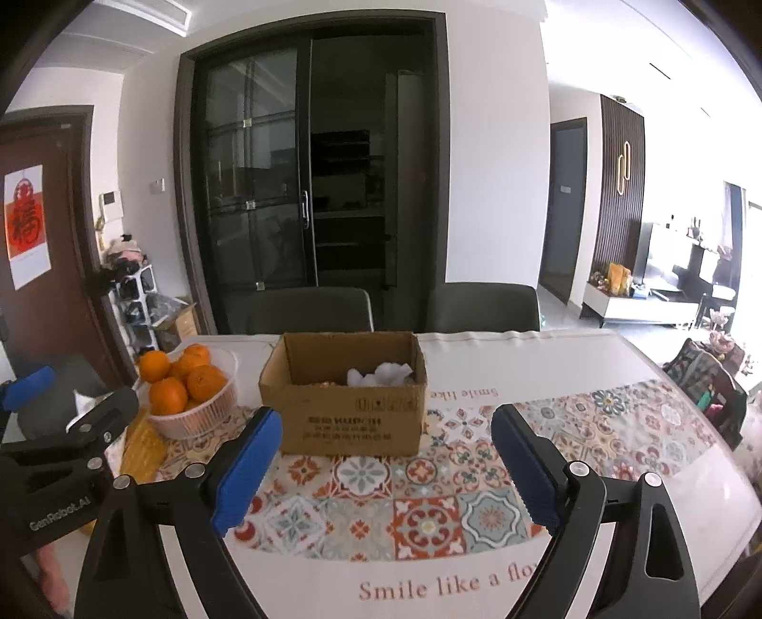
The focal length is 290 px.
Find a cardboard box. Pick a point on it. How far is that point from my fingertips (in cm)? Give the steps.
Where the fingertips would meet: at (387, 408), depth ≈ 12.9 cm
Cardboard box: at (343, 395), depth ≈ 37.6 cm
Forward = object depth − fingertip depth = 37.6 − 12.9 = 24.7 cm
Right of the fingertips ≈ -5.6 cm
Down from the fingertips ≈ 5.2 cm
Straight-line distance = √(forward² + right² + down²) = √(24.7² + (-5.6)² + 5.2²) = 25.9 cm
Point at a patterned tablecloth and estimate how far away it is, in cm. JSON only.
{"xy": [429, 505], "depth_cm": 36.2}
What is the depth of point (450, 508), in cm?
35.5
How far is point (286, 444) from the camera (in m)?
0.42
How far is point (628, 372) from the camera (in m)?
0.60
